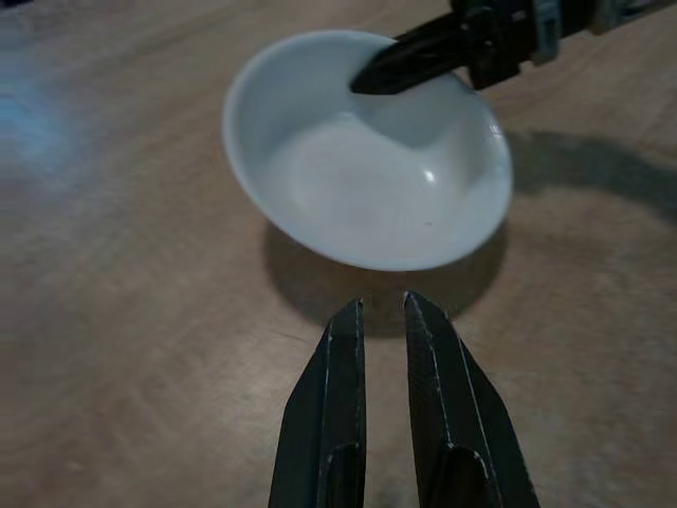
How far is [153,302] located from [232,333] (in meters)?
0.048

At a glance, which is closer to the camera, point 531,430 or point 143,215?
point 531,430

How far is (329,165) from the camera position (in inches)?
10.37

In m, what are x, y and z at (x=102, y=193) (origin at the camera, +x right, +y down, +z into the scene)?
(-0.157, -0.039, 0.283)

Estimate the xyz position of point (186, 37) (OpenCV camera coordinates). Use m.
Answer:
(-0.148, -0.203, 0.409)

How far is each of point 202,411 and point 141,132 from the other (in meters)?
0.219

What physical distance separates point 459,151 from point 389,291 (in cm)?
9.5

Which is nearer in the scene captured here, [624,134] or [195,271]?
[195,271]

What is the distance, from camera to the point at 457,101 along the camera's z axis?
25.7 centimetres

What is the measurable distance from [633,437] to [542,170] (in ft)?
0.574

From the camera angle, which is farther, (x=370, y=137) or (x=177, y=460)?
(x=370, y=137)

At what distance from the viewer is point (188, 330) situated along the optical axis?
0.734 feet

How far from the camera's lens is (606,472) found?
0.190 metres

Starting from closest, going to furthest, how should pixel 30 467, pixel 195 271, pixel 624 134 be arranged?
pixel 30 467 < pixel 195 271 < pixel 624 134

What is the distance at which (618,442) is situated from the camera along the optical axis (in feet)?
0.642

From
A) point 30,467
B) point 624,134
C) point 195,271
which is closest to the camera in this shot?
point 30,467

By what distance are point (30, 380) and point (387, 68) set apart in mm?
245

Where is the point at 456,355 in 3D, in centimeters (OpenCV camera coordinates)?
(2.1, 1.9, 8.0)

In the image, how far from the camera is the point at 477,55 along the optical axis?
0.764ft

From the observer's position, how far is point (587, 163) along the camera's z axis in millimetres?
308

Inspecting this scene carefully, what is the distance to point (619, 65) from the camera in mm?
390

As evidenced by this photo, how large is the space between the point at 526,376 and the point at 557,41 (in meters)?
0.172

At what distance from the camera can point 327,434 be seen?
6.7cm
